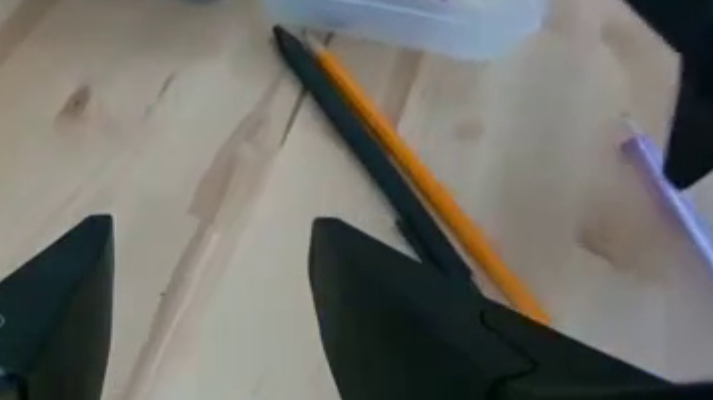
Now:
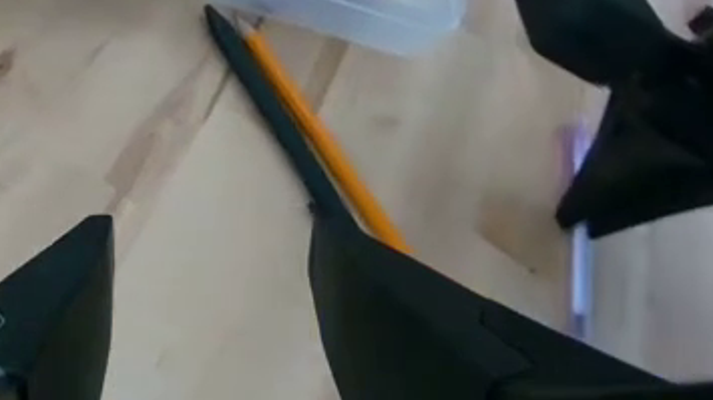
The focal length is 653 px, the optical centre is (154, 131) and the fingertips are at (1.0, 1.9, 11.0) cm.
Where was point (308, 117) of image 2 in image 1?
[387, 132]
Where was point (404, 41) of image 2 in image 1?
[481, 45]
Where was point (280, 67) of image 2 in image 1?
[354, 83]
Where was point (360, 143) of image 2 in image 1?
[443, 155]
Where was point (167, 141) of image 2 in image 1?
[247, 167]
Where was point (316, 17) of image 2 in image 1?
[387, 29]
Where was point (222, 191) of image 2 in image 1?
[306, 214]
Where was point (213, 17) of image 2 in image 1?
[283, 37]
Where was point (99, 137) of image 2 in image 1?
[179, 167]
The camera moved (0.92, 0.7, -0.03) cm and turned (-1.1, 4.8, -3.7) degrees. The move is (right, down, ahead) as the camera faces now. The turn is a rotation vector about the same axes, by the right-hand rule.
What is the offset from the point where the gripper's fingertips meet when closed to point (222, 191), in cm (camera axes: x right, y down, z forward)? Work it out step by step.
Same point in image 1: (306, 214)
Lens distortion: small
Corrected for the turn = (306, 214) rotated by (1.1, -4.8, 3.7) degrees = (244, 208)
Parallax in x = 244 - 222 = 22 px
Pixels from centre = 244 - 154 = 90 px
Depth = (focal length * move right - pixels from centre * move ahead) / parallax = (653 * 0.92 - 90 * (-0.03)) / 22 = (600.76 - (-2.7)) / 22 = 603.46 / 22 = 27.4 cm
Right of the camera = (x - centre x) * depth / focal length = (222 - 154) * 27.4 / 653 = 2.9 cm
Down from the camera = (y - centre y) * depth / focal length = (191 - 131) * 27.4 / 653 = 2.5 cm
From the fingertips = (right, down, depth) - fingertips = (2.9, 2.5, 27.4) - (1.0, 1.9, 11.0) = (1.9, 0.6, 16.4) cm
Between the fingers? no
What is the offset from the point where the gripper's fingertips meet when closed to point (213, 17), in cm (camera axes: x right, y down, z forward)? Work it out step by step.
Same point in image 1: (283, 37)
Lens distortion: small
Corrected for the turn = (283, 37) rotated by (1.1, -4.8, 3.7) degrees = (233, 32)
Parallax in x = 233 - 213 = 20 px
Pixels from centre = 233 - 154 = 79 px
Depth = (focal length * move right - pixels from centre * move ahead) / parallax = (653 * 0.92 - 79 * (-0.03)) / 20 = (600.76 - (-2.37)) / 20 = 603.13 / 20 = 30.2 cm
Right of the camera = (x - centre x) * depth / focal length = (213 - 154) * 30.2 / 653 = 2.7 cm
Down from the camera = (y - centre y) * depth / focal length = (17 - 131) * 30.2 / 653 = -5.3 cm
From the fingertips = (right, down, depth) - fingertips = (2.7, -5.3, 30.2) - (1.0, 1.9, 11.0) = (1.7, -7.2, 19.2) cm
Between the fingers? no
